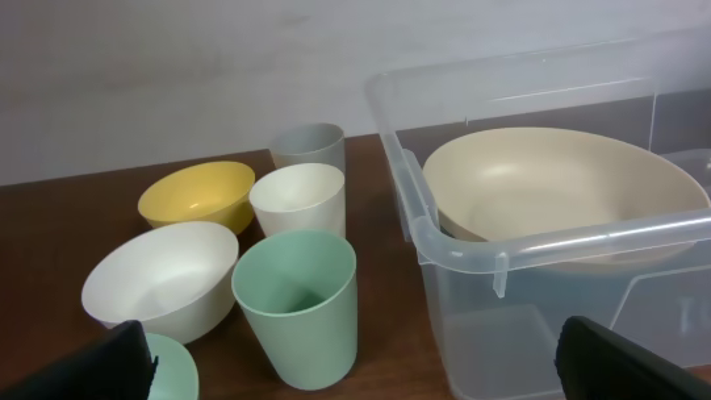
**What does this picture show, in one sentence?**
Pastel-coloured cups and bowls stand on a dark brown surface beside a clear plastic bin with a large cream bowl inside.

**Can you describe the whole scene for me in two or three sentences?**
On a dark brown surface against a pale wall, a group of cups and bowls in green, white, yellow and grey sits on the left. To the right is a clear plastic bin containing a large cream-coloured bowl. Two dark gripper fingers poke into view at the lower left and lower right.

**Depth of the spot at pixel (220, 92) from the viewer (mm)? Reply in plain English.**
The photo places the spot at pixel (220, 92) at a depth of 574 mm.

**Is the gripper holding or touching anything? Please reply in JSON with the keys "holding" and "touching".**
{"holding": null, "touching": null}

**Please tell me the depth of the container at (555, 308) as seen from the camera. In mm, please. Reply in plain English.**
The range from the camera to the container at (555, 308) is 194 mm.

